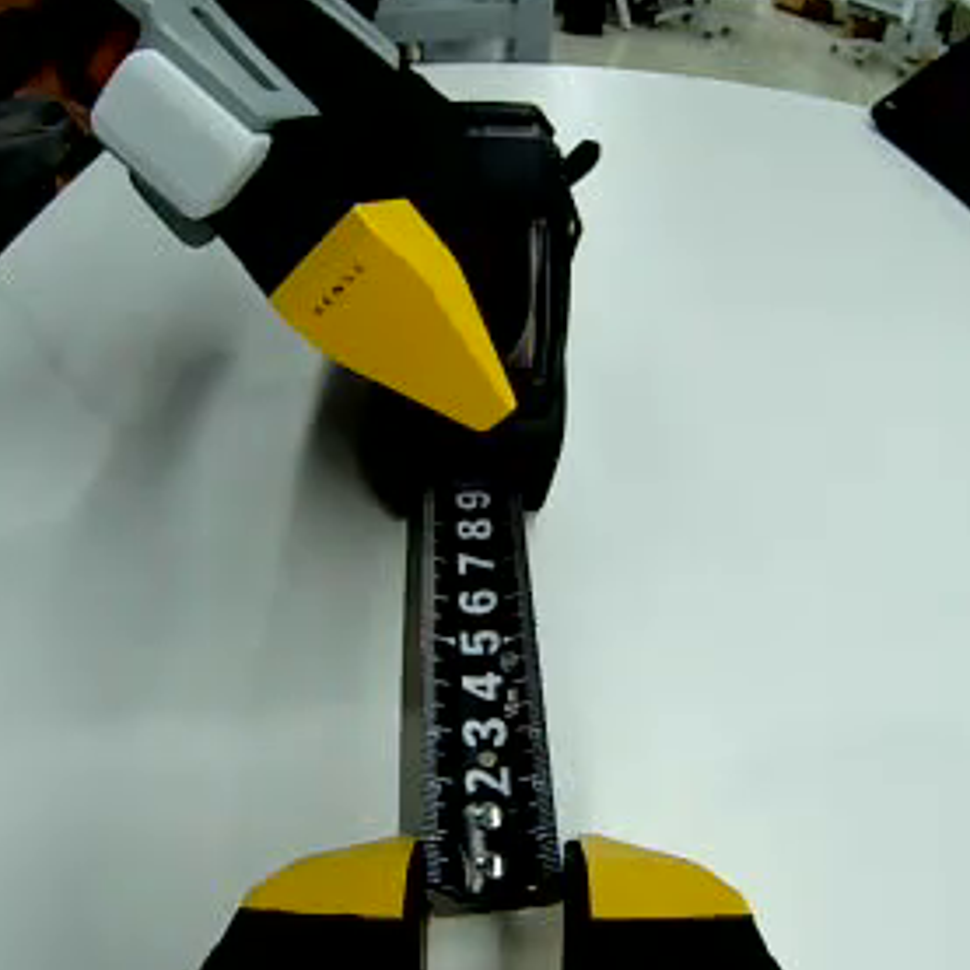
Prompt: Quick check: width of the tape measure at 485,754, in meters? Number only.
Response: 0.021

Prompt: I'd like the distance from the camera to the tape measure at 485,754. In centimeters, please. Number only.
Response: 11.9

